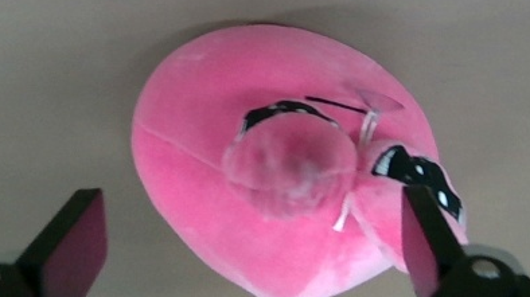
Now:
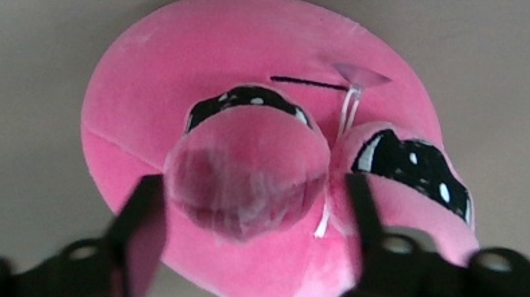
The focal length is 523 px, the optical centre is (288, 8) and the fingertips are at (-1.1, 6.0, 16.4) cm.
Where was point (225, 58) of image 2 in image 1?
[267, 78]
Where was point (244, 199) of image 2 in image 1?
[294, 181]
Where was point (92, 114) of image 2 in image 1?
[149, 117]
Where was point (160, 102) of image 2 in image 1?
[212, 110]
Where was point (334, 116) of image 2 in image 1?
[355, 132]
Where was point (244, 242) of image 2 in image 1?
[289, 217]
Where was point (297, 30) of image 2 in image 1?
[326, 60]
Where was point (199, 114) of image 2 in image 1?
[254, 118]
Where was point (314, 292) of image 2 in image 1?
[327, 280]
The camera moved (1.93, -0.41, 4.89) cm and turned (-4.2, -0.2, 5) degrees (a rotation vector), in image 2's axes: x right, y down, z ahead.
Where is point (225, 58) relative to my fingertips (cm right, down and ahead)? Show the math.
Match in image 1: (267, 78)
Lens distortion: small
Without the rotation = (267, 78) rotated by (4.2, 0.2, -5) degrees = (273, 41)
Parallax in x = 273 - 225 = 48 px
Pixels from centre = 273 - 288 = -15 px
Depth = (focal length * move right - pixels from centre * move ahead) / parallax = (523 * 1.93 - (-15) * 4.89) / 48 = (1009.39 - (-73.35)) / 48 = 1082.74 / 48 = 22.6 cm
Right of the camera = (x - centre x) * depth / focal length = (225 - 288) * 22.6 / 523 = -2.7 cm
Down from the camera = (y - centre y) * depth / focal length = (58 - 8) * 22.6 / 523 = 2.2 cm
From the fingertips = (right, down, depth) - fingertips = (-2.7, 2.2, 22.6) - (-1.1, 6.0, 16.4) = (-1.6, -3.8, 6.2) cm
Between the fingers? no
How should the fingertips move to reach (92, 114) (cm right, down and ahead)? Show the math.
Match in image 1: (149, 117)
Lens distortion: small
Without the rotation = (149, 117) rotated by (4.2, 0.2, -5) degrees = (161, 89)
Parallax in x = 161 - 92 = 69 px
Pixels from centre = 161 - 288 = -127 px
Depth = (focal length * move right - pixels from centre * move ahead) / parallax = (523 * 1.93 - (-127) * 4.89) / 69 = (1009.39 - (-621.03)) / 69 = 1630.42 / 69 = 23.6 cm
Right of the camera = (x - centre x) * depth / focal length = (92 - 288) * 23.6 / 523 = -8.8 cm
Down from the camera = (y - centre y) * depth / focal length = (114 - 8) * 23.6 / 523 = 4.8 cm
From the fingertips = (right, down, depth) - fingertips = (-8.8, 4.8, 23.6) - (-1.1, 6.0, 16.4) = (-7.7, -1.2, 7.2) cm
Between the fingers? no
